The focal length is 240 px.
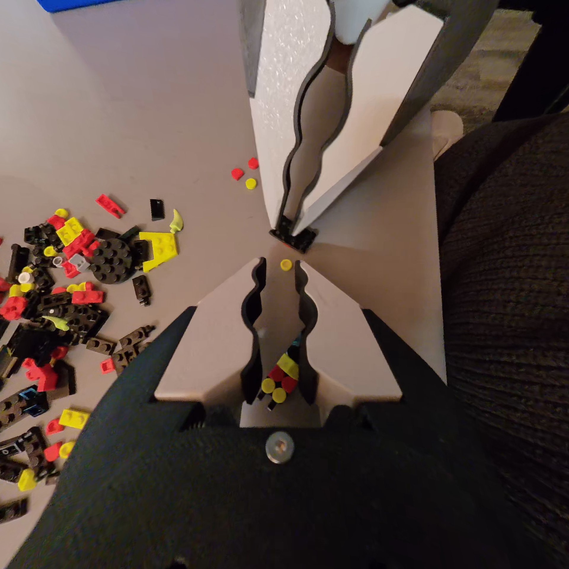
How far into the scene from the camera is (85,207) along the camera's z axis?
7.20 inches

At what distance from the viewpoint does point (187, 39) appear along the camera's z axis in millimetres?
224

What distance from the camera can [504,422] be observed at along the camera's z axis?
102mm

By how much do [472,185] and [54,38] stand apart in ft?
1.321

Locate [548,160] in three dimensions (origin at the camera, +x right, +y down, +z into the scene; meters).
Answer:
(0.146, -0.068, 0.132)

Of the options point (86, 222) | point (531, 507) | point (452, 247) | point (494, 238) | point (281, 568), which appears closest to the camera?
point (281, 568)

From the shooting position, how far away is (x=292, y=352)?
0.145 metres

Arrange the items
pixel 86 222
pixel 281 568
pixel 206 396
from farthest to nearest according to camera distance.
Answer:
pixel 86 222 > pixel 206 396 > pixel 281 568

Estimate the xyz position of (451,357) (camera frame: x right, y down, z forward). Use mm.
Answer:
(95, 42, 136)

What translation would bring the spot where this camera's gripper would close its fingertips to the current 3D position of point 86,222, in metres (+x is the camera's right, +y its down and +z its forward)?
(-0.149, -0.032, 0.027)

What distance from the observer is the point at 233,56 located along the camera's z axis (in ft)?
0.711

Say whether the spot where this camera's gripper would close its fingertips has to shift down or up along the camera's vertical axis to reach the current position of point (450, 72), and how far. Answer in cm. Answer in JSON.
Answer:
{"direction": "up", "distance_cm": 6.6}

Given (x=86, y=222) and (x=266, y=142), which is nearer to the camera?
(x=266, y=142)

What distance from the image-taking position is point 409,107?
0.323 feet

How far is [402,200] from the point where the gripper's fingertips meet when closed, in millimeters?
100

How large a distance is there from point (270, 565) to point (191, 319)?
6.8cm

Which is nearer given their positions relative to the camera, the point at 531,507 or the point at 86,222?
the point at 531,507

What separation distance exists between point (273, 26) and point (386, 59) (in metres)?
0.045

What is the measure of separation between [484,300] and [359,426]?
0.337ft

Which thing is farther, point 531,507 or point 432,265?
point 432,265

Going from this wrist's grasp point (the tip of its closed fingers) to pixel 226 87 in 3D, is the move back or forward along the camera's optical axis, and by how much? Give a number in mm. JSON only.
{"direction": "forward", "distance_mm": 55}

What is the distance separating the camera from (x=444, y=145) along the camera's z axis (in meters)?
0.192

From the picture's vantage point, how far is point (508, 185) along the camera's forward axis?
0.140 metres

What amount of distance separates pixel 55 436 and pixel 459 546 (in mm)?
203

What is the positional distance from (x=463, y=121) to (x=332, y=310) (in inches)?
56.34

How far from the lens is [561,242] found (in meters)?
0.106

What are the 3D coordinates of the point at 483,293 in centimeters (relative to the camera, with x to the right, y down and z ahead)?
(10.1, 0.5, 12.2)
